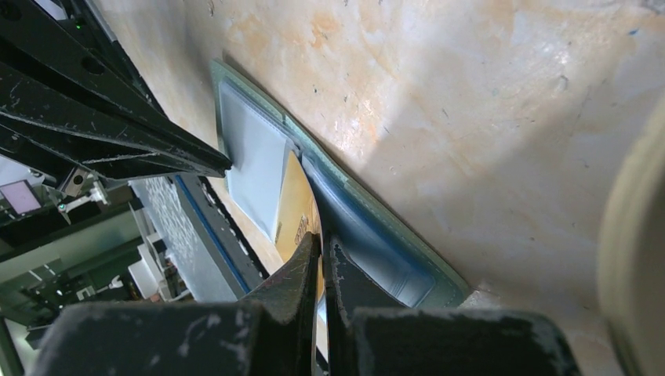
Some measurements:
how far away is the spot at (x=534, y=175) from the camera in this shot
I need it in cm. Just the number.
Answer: 7.9
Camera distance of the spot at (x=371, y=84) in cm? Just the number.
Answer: 10.6
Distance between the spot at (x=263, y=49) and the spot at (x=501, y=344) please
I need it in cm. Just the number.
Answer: 14.2
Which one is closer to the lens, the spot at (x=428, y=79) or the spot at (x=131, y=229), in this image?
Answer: spot at (x=428, y=79)
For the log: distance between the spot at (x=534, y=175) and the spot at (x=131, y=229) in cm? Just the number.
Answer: 591.4
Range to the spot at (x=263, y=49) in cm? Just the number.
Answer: 14.4
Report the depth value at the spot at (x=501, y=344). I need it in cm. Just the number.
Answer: 3.2
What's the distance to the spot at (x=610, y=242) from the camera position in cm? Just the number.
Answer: 7.2
